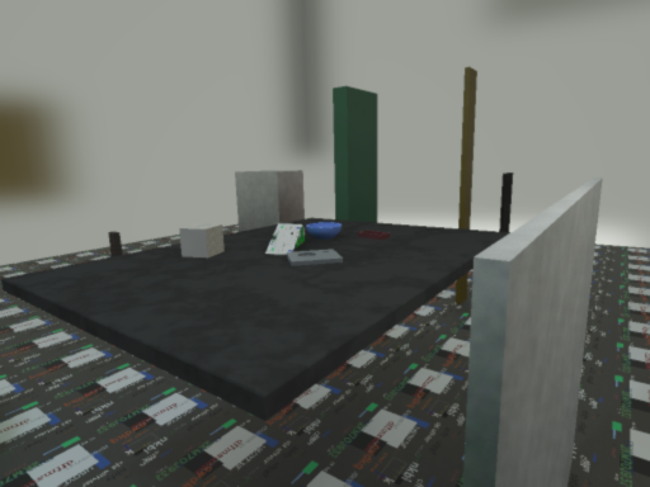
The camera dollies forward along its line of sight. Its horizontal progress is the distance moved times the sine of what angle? 79 deg
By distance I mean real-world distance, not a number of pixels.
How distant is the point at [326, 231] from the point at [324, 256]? 24.8 cm
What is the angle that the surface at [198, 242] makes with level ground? 90 deg
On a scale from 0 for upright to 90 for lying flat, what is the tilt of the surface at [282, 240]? 64 deg
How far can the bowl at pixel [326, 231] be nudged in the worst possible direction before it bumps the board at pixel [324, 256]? 16.5 cm
